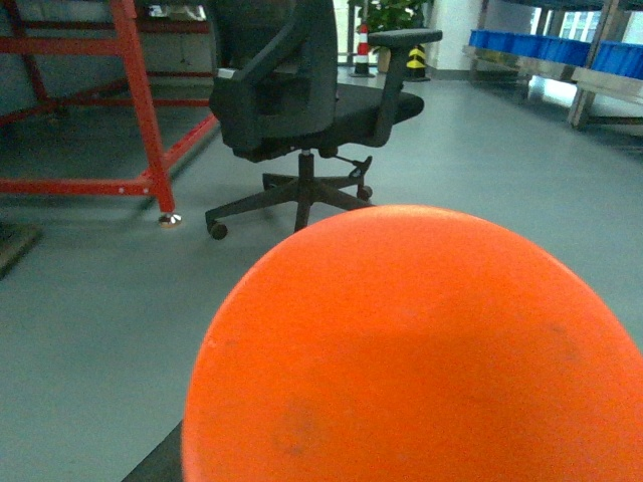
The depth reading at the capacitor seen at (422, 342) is 7.7 centimeters.
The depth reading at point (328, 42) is 88.9 centimeters.
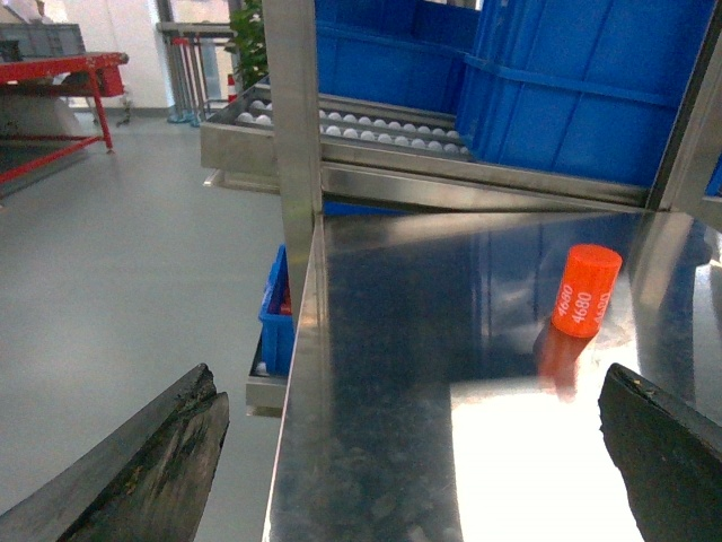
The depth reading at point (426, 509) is 29.6 centimeters.
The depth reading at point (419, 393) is 38.8 centimeters.
